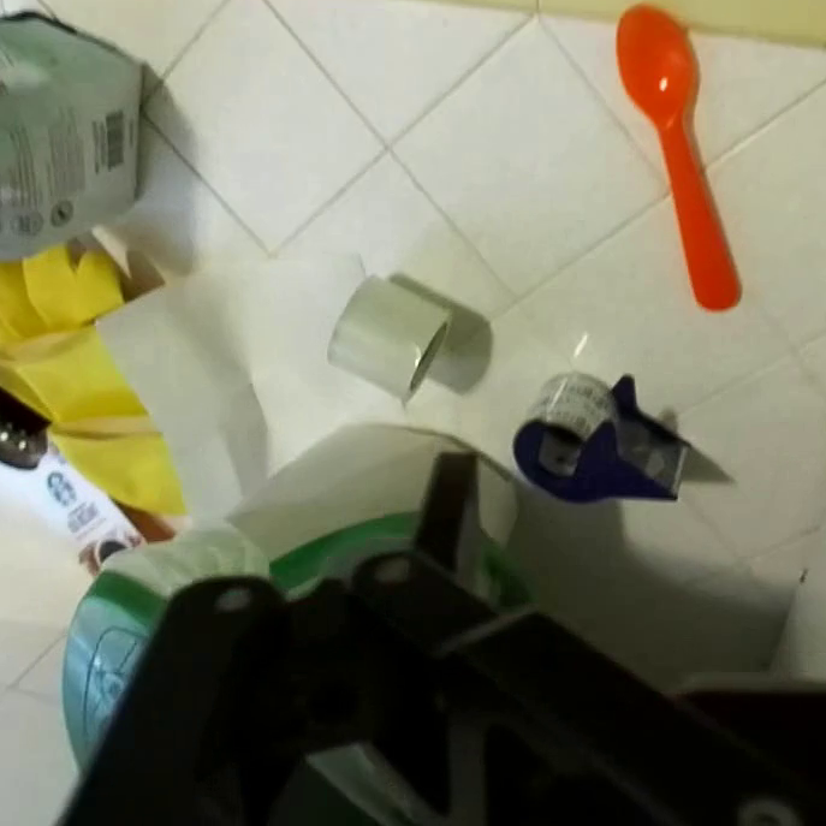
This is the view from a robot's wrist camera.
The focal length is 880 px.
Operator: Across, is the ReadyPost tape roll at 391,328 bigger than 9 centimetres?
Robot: No.
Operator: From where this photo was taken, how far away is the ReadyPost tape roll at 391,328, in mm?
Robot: 475
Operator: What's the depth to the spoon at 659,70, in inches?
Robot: 16.4
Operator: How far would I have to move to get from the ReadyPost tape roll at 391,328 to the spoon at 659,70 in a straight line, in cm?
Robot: 19.0
